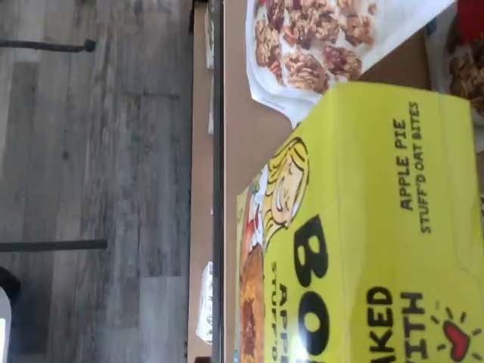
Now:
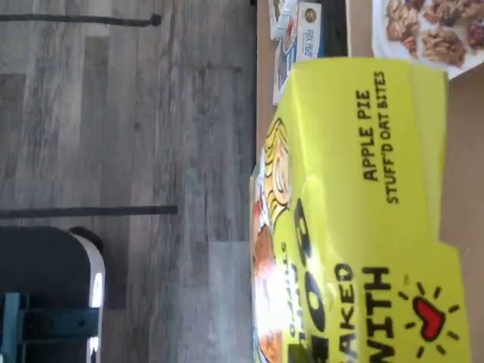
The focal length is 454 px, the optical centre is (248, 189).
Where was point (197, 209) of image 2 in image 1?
[128, 243]
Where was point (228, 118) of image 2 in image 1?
[164, 147]
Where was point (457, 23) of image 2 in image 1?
[313, 44]
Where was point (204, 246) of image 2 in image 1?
[135, 282]
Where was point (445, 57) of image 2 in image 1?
[311, 84]
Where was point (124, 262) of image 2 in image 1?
[46, 302]
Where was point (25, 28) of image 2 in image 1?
out of view
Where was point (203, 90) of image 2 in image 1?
[138, 118]
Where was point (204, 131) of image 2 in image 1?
[138, 161]
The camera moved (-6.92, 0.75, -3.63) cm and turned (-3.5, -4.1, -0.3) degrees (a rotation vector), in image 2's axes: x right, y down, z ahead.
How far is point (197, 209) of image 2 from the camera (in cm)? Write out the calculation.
In image 1: (128, 243)
Lens distortion: small
With the camera's turn undone = (128, 243) rotated by (3.5, 4.1, 0.3) degrees = (163, 214)
Parallax in x = 163 − 197 = -34 px
Pixels from centre = 163 − 248 = -85 px
Depth = (focal length × move right − pixels from centre × move ahead) / parallax = (454 × (-6.92) − (-85) × (-3.63)) / (-34) = (-3141.68 − 308.55) / (-34) = -3450.23 / (-34) = 101.5 cm
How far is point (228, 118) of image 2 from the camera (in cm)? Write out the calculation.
In image 1: (164, 147)
Lens distortion: small
With the camera's turn undone = (164, 147) rotated by (3.5, 4.1, 0.3) degrees = (197, 119)
Parallax in x = 197 − 228 = -31 px
Pixels from centre = 197 − 248 = -51 px
Depth = (focal length × move right − pixels from centre × move ahead) / parallax = (454 × (-6.92) − (-51) × (-3.63)) / (-31) = (-3141.68 − 185.13) / (-31) = -3326.81 / (-31) = 107.3 cm
